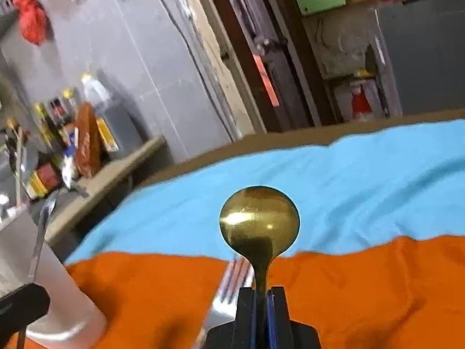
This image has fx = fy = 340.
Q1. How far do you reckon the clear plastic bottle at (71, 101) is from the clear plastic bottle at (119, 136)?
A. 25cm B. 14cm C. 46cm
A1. A

